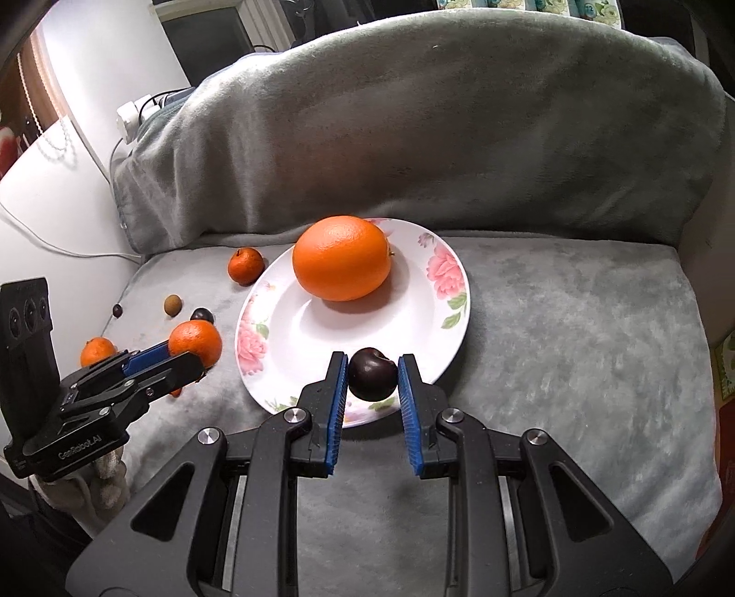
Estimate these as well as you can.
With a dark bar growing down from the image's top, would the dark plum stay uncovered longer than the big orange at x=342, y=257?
yes
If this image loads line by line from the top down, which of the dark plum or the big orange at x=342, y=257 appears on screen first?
the big orange
